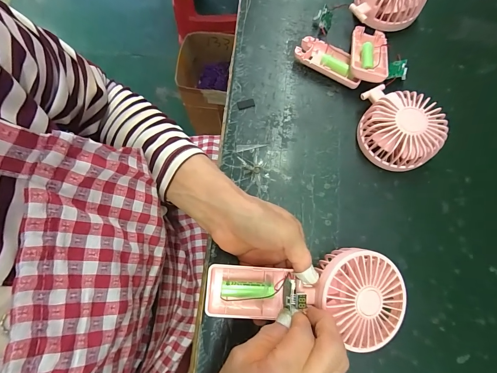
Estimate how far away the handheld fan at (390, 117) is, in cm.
32.6
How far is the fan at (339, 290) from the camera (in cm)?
24.0
